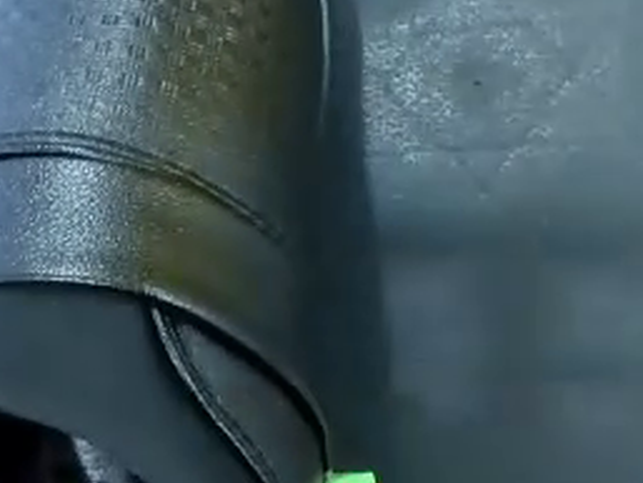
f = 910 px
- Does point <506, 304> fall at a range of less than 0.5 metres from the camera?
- Yes
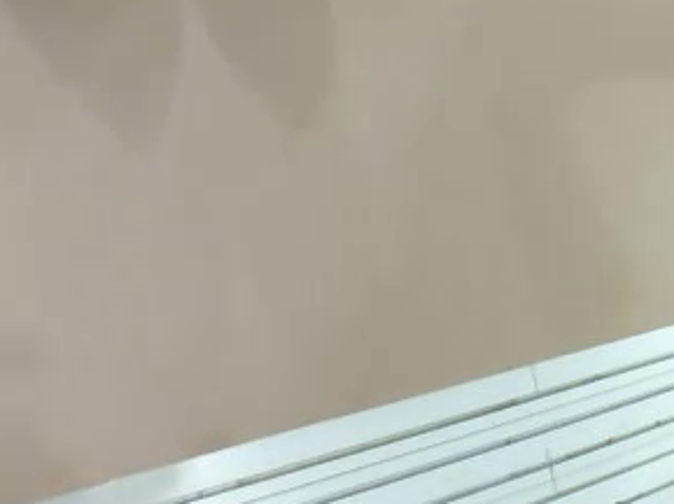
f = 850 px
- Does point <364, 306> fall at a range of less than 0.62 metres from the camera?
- Yes
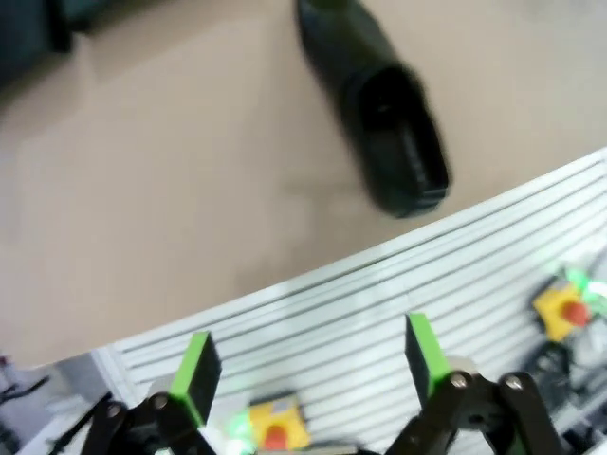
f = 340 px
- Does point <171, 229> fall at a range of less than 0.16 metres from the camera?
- No
